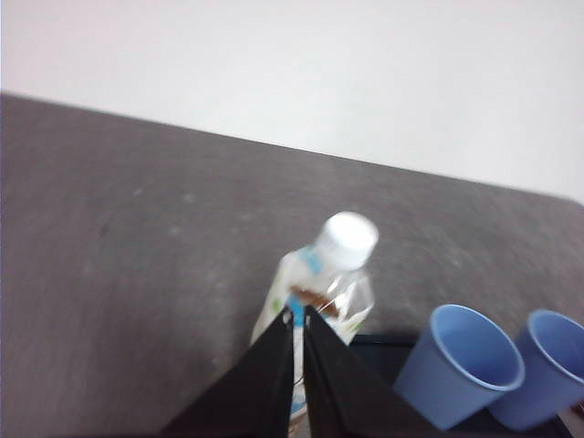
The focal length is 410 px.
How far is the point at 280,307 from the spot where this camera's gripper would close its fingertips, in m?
0.127

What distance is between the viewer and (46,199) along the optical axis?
48.5cm

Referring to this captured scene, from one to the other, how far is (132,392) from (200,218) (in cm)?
24.6

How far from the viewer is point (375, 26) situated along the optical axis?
66.4 centimetres

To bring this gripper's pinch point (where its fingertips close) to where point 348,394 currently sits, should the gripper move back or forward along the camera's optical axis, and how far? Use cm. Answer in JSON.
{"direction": "back", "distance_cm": 4.7}

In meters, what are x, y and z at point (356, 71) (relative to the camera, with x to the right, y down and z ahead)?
(0.097, -0.252, 0.705)

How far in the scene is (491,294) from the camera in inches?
24.04

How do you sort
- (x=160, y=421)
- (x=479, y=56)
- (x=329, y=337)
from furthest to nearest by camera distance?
(x=479, y=56), (x=160, y=421), (x=329, y=337)

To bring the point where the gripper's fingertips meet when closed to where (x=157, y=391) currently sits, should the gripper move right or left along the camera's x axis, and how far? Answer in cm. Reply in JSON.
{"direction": "left", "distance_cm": 12.0}

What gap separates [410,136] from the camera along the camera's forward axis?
2.673ft

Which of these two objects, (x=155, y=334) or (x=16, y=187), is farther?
(x=16, y=187)

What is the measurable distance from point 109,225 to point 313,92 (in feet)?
1.332

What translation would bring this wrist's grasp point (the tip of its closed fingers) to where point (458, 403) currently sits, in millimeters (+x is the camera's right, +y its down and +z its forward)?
(129, 121, 216)

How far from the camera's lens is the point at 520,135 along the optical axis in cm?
86.7

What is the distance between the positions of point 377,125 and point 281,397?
0.740 m

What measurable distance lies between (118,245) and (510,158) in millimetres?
810

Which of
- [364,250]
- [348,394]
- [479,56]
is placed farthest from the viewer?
[479,56]

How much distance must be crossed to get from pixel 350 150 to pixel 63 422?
640 mm

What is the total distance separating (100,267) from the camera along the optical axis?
16.98 inches

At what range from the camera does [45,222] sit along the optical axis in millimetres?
456

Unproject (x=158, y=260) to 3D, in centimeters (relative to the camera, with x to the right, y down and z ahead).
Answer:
(-15.7, 4.6, 46.3)

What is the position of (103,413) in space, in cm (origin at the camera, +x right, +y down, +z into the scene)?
(-15.2, 15.2, 32.4)

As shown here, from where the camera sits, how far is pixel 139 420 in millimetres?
329

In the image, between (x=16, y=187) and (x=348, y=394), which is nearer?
(x=348, y=394)

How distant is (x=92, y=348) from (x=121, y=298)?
5.9 cm

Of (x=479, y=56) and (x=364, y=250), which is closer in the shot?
(x=364, y=250)

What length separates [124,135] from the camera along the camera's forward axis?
25.19 inches
